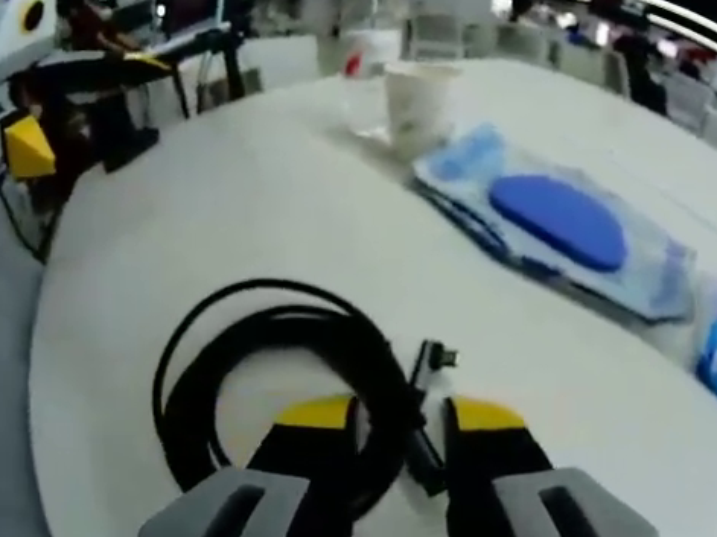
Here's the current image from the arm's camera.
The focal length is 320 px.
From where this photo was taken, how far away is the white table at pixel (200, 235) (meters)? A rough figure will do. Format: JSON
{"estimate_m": 0.22}
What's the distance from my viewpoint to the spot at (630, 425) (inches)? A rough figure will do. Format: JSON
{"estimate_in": 4}
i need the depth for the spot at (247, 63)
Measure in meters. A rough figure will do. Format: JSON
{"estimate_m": 1.57}
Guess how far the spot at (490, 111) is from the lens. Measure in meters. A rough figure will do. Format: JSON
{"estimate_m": 0.37}
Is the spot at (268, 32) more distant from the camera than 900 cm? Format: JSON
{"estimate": false}
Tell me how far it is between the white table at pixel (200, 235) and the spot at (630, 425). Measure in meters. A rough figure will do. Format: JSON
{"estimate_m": 0.29}
